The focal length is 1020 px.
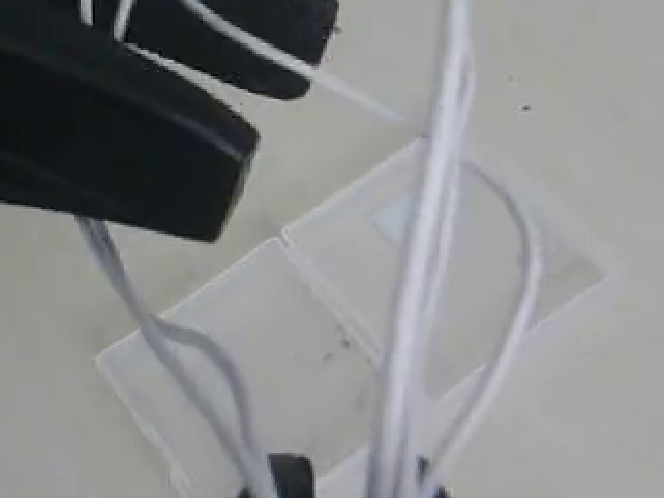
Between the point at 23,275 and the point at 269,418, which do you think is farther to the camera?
the point at 23,275

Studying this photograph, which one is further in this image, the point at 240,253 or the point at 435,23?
the point at 435,23

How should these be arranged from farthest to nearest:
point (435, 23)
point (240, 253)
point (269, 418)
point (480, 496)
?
point (435, 23), point (240, 253), point (269, 418), point (480, 496)

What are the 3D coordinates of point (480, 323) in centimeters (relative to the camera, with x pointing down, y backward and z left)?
(3.0, -40.5, -5.9)

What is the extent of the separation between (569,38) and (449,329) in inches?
6.42

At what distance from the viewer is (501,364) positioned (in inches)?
15.35

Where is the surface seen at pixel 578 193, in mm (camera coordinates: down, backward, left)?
(-24, -429, -104)

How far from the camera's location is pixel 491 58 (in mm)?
484

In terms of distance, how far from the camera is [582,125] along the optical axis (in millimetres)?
449

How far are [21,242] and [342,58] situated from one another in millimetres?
181

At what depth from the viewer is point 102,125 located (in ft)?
0.46

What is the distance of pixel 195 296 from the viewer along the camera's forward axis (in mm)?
448

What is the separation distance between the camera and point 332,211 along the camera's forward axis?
455mm

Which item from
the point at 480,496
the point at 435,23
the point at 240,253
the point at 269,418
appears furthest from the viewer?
the point at 435,23

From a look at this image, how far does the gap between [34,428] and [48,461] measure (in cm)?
1.8

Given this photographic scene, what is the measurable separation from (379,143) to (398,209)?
4.1 centimetres

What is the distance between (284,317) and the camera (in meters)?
0.43

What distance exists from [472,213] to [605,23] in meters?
0.12

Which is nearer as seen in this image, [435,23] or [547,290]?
[547,290]

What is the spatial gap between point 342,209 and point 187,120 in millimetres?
318

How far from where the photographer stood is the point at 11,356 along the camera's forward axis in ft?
1.50

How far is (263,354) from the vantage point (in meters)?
0.42

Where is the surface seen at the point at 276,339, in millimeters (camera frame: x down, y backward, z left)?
(38, -425, 23)
